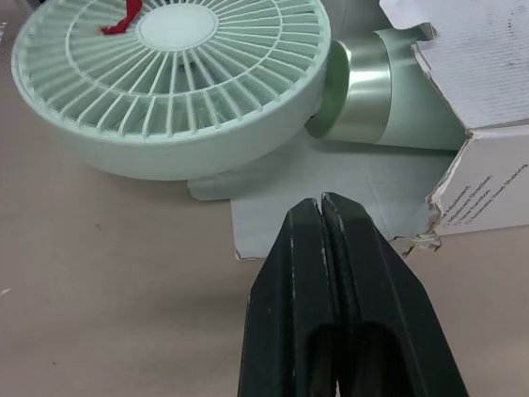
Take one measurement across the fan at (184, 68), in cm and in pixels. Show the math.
Physical span ≈ 12.5 cm
Endpoints: (15, 83), (327, 57)
Span in pixels = √((327 − 15)² + (83 − 57)²) = 313 px
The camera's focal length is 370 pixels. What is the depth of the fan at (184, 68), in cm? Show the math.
Depth = focal length × physical span / span in pixels = 370 × 12.5 / 313 = 14.8 cm
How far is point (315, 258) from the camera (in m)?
0.067
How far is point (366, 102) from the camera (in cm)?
18.7
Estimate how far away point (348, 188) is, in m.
0.208
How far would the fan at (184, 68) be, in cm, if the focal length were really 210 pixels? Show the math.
Depth = focal length × physical span / span in pixels = 210 × 12.5 / 313 = 8.4 cm
